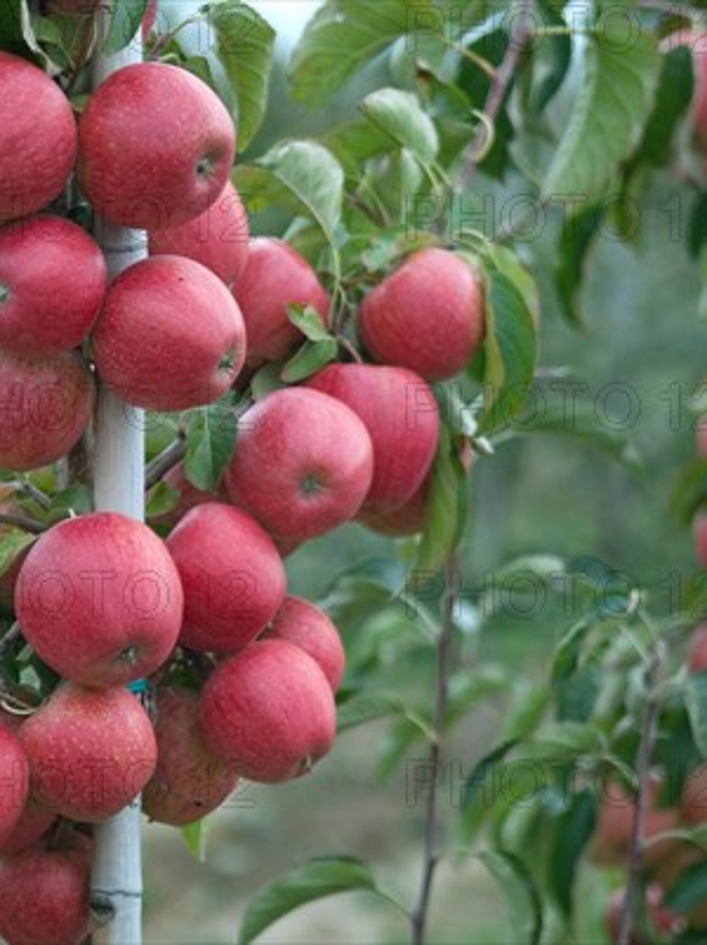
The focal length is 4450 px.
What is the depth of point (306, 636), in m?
2.02
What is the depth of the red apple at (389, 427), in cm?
203.2
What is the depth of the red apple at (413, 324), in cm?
206.2
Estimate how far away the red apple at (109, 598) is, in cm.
189.9
